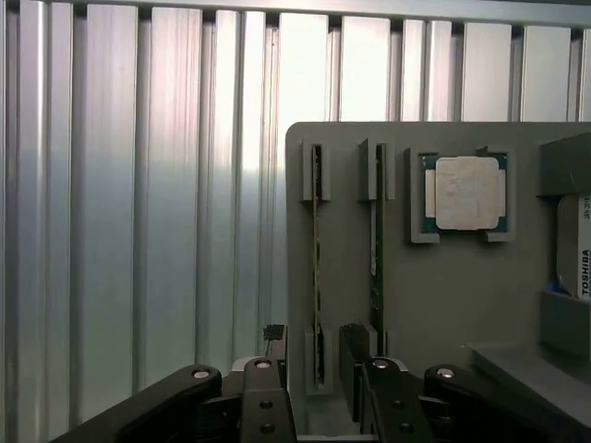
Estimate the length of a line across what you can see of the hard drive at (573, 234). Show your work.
Actual size ≈ 5.8 cm
Endpoints: (573, 196), (573, 294)
Size in pixels = 294 − 196 = 98 px
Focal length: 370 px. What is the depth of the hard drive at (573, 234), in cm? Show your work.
Depth = focal length × actual size / size in pixels = 370 × 5.8 / 98 = 21.9 cm
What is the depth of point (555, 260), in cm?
23.0
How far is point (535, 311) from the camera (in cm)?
23.0
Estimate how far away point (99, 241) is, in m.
0.229
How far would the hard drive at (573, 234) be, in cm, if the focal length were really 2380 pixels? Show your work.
Depth = focal length × actual size / size in pixels = 2380 × 5.8 / 98 = 140.9 cm
